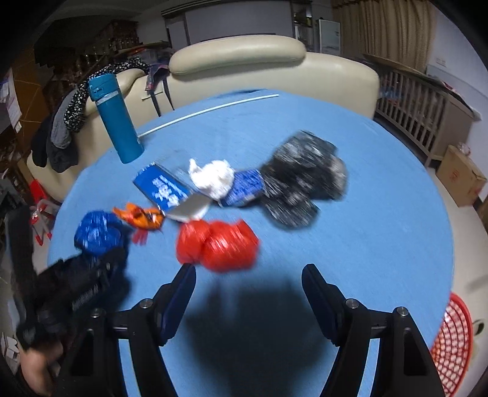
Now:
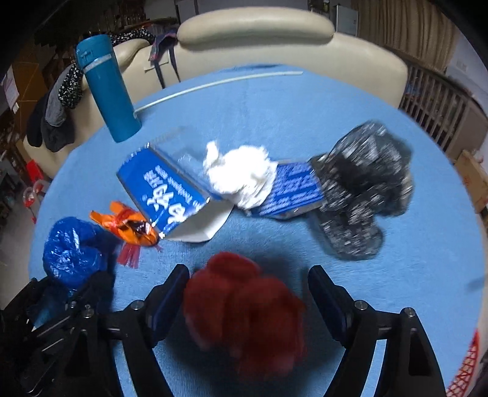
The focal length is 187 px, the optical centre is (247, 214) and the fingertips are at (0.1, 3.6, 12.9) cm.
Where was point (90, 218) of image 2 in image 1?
[112, 211]
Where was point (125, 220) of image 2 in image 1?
[139, 210]
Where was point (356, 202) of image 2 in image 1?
[292, 189]
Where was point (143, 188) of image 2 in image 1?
[152, 188]
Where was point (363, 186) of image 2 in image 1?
[292, 176]
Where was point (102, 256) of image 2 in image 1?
[120, 237]
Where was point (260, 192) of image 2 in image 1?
[224, 188]
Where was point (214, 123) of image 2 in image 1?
[200, 145]
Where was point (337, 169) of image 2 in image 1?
[273, 168]
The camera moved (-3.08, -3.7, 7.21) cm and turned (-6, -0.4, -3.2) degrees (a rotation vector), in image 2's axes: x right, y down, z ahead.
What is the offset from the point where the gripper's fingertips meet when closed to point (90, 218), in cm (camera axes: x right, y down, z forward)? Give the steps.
In image 1: (112, 211)
Lens distortion: too large to triangulate
Depth by eye: about 17.3 cm
Right of the camera: about -19.7 cm
Down from the camera: about 0.5 cm
Offset = (right, down, depth) - fingertips = (-19.7, 0.5, 17.3) - (0.1, 3.6, 12.9) = (-19.8, -3.1, 4.4) cm
If I closed now, would that point be between the fingertips? no
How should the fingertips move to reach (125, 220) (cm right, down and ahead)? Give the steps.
In image 1: (139, 210)
Lens distortion: too large to triangulate
Depth by eye: about 13.3 cm
Right of the camera: about -10.2 cm
Down from the camera: about 0.5 cm
Offset = (right, down, depth) - fingertips = (-10.2, 0.5, 13.3) - (0.1, 3.6, 12.9) = (-10.3, -3.1, 0.4) cm
If I closed now, would that point be between the fingertips? no
